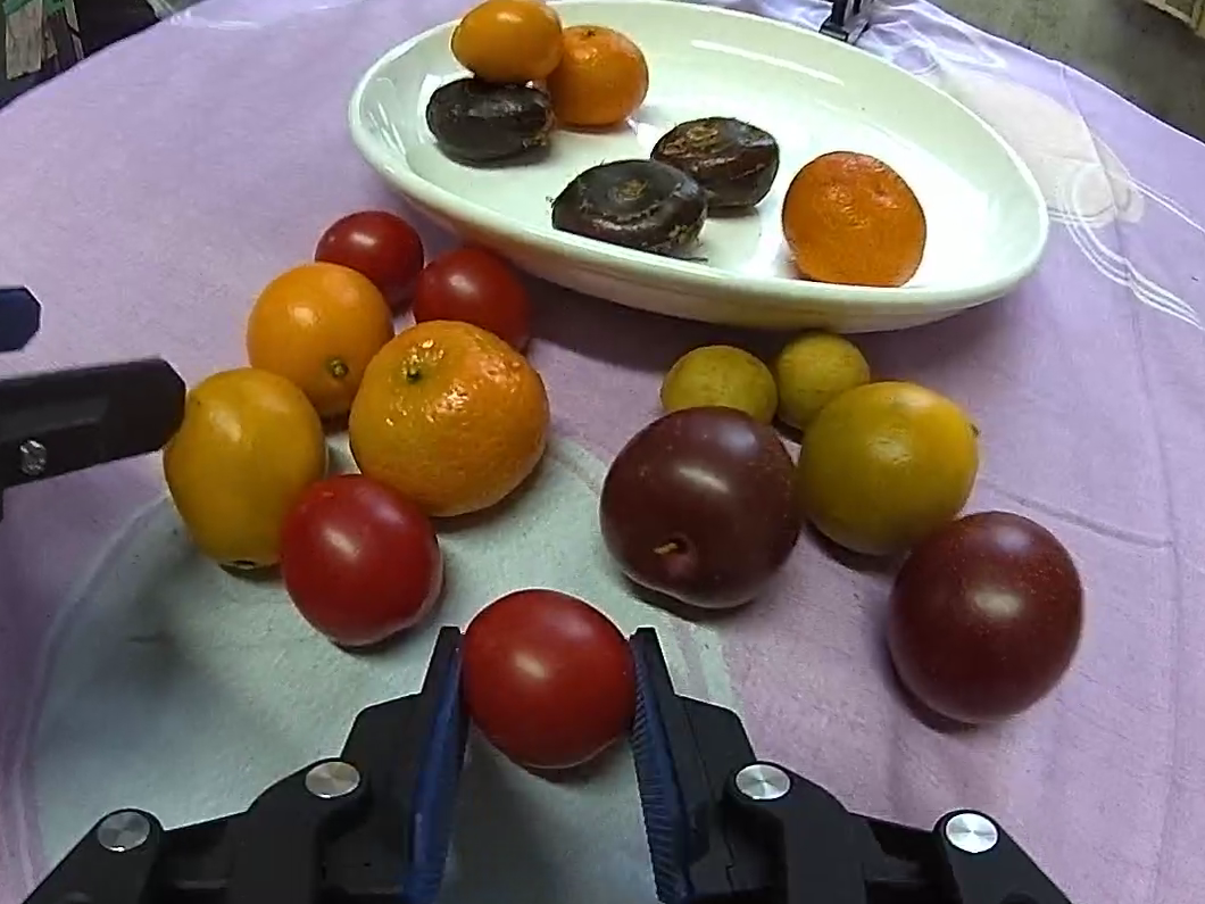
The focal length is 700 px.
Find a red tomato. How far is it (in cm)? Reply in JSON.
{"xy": [548, 670], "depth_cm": 10.2}
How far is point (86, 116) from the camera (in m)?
0.300
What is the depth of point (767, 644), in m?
0.134
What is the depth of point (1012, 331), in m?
0.195
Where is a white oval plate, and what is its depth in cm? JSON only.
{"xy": [820, 94], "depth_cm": 27.4}
